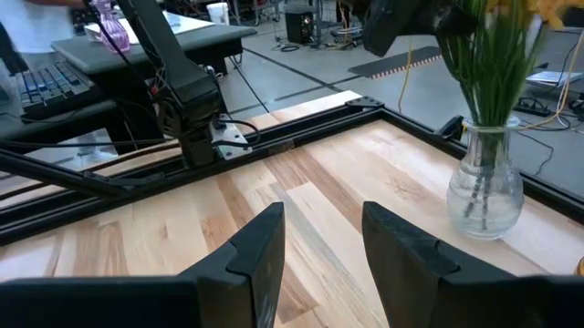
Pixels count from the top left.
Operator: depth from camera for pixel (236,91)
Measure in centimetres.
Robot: 341.2
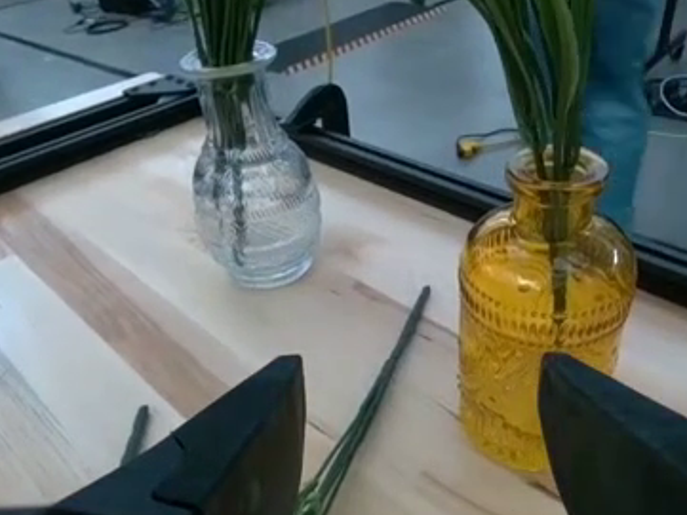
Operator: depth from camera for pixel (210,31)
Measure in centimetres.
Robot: 30.5
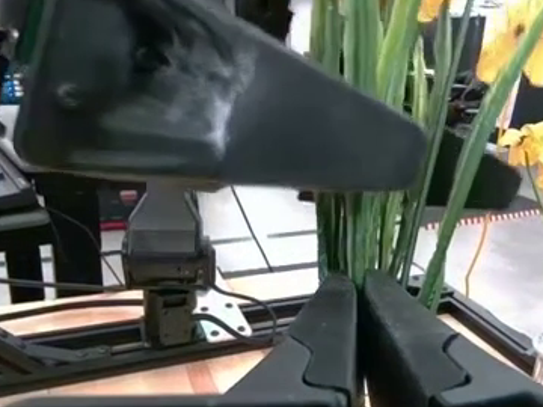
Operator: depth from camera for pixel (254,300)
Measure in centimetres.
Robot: 62.9
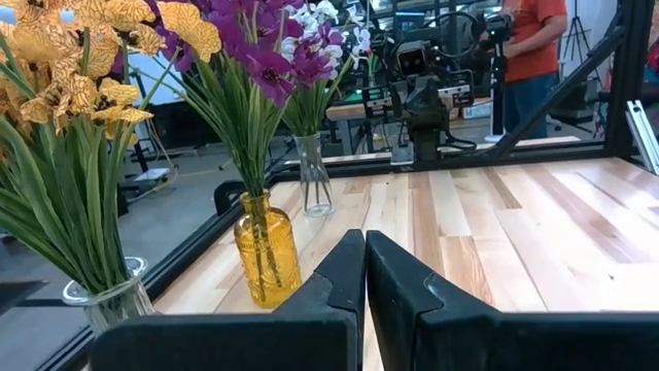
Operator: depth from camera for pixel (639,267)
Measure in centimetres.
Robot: 35.1
